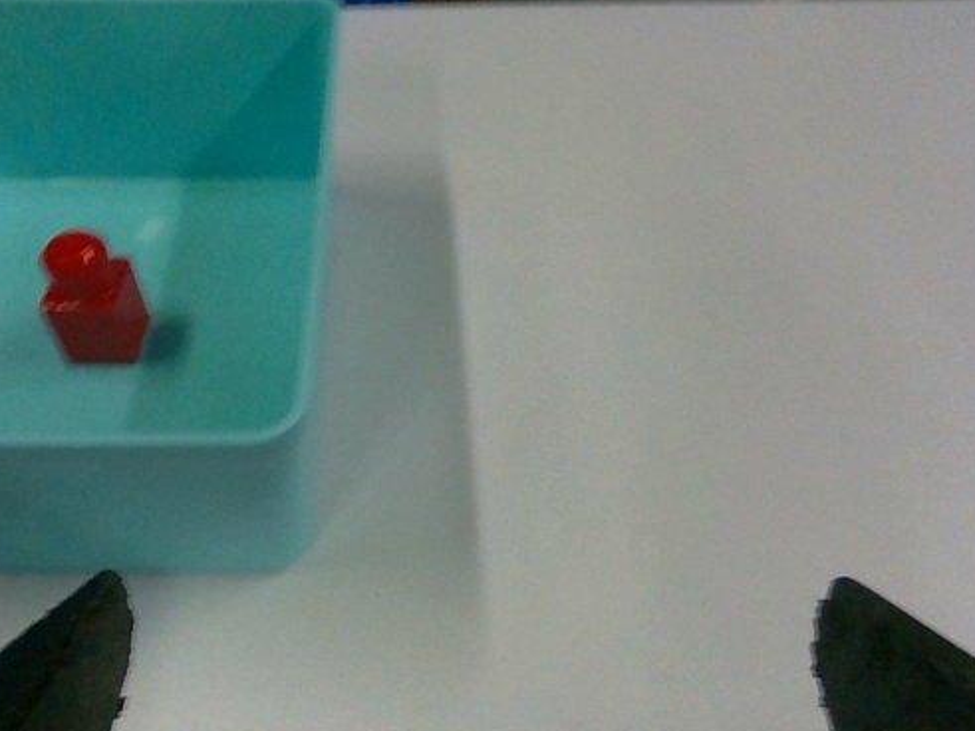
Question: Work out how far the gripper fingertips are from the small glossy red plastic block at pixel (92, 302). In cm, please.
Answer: 24.9 cm

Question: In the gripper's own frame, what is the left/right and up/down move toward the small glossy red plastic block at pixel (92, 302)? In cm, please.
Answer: 13.0 cm to the left, 7.0 cm down

